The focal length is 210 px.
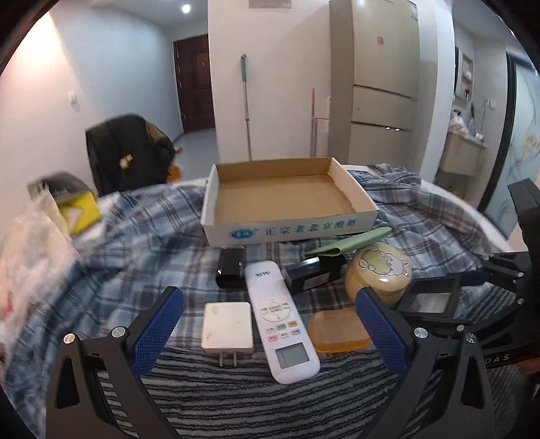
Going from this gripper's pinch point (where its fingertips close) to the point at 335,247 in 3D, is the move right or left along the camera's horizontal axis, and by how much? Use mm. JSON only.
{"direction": "right", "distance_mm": 63}

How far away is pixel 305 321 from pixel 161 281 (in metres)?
0.171

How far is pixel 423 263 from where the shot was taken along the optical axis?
9.43 inches

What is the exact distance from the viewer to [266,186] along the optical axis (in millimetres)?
385

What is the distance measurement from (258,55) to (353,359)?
1.768m

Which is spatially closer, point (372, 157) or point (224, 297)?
point (224, 297)

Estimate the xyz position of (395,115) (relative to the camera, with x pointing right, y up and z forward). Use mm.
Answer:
(849, 756, 1061)

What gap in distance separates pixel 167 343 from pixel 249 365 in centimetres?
8.8

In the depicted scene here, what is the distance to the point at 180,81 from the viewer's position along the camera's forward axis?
3.111 m

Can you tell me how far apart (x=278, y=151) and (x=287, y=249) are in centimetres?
157.7

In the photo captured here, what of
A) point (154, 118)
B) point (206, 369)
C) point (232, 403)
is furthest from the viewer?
point (154, 118)

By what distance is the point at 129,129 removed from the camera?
1.033 meters

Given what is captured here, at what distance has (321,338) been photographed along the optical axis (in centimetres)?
16.1

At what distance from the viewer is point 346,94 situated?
1098 millimetres

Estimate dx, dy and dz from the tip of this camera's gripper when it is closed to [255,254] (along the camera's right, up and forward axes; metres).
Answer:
(-0.018, 0.000, 0.139)

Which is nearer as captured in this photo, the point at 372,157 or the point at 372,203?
the point at 372,203

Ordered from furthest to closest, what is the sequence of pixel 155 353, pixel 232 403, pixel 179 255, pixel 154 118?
pixel 154 118 → pixel 179 255 → pixel 232 403 → pixel 155 353

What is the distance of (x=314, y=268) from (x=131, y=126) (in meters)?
1.463

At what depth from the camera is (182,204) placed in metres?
0.337

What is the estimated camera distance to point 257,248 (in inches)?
10.78

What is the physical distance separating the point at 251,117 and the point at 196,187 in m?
1.372

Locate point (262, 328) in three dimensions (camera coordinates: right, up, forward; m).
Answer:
(-0.007, -0.091, 0.173)

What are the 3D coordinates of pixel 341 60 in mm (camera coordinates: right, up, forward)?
(493, 1150, 1012)

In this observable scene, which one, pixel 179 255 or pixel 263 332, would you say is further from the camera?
pixel 179 255

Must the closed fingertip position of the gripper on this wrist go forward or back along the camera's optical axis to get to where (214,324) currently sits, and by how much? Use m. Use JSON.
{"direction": "forward", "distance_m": 0.043}

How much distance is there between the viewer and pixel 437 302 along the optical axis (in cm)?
18.8

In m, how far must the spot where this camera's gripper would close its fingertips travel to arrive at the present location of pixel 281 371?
0.081
